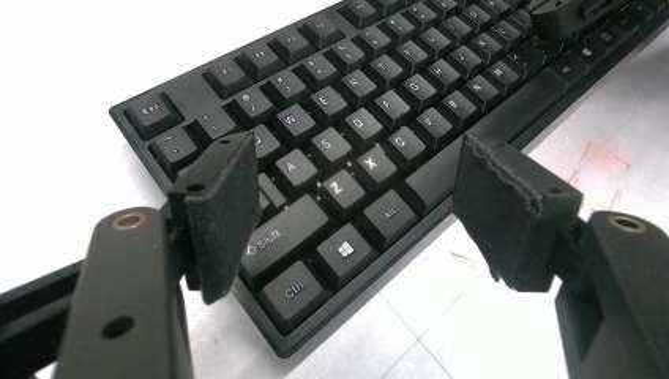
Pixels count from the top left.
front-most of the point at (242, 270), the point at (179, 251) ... The point at (179, 251).
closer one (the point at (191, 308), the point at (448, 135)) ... The point at (191, 308).
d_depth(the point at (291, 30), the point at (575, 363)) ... 10.8cm.
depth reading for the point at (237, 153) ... 9.4cm.
